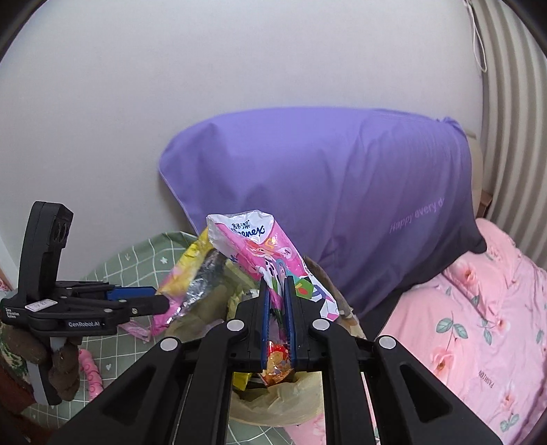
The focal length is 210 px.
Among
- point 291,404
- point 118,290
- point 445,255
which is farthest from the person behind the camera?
point 445,255

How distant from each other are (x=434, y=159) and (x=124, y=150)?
2.592 ft

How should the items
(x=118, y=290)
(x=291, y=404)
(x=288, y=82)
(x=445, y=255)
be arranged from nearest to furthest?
(x=291, y=404), (x=118, y=290), (x=288, y=82), (x=445, y=255)

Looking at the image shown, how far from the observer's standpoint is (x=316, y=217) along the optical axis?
36.6 cm

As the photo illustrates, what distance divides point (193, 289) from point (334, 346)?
15.6 cm

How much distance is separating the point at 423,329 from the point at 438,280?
0.965 feet

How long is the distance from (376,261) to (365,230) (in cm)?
10.9

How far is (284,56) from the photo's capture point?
357mm

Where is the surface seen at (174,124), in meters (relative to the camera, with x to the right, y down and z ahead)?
(-0.187, -0.188, 0.349)

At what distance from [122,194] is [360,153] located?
1.605ft

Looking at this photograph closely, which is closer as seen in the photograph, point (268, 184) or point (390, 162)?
point (268, 184)

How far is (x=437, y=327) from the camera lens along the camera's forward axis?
400 mm

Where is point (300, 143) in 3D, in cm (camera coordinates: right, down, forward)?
(4.6, -13.8, 35.6)

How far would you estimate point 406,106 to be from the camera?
0.541 meters

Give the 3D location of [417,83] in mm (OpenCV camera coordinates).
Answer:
(509, -499, 513)

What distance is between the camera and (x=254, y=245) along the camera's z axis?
0.145 meters

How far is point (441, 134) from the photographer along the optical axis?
53.8 cm

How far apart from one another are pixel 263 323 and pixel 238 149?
0.309 meters

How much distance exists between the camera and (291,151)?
0.349 metres

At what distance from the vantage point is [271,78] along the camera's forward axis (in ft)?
1.227

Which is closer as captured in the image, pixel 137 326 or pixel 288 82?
pixel 137 326

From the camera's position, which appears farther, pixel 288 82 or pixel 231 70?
pixel 288 82

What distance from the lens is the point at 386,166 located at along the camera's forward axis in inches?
16.44
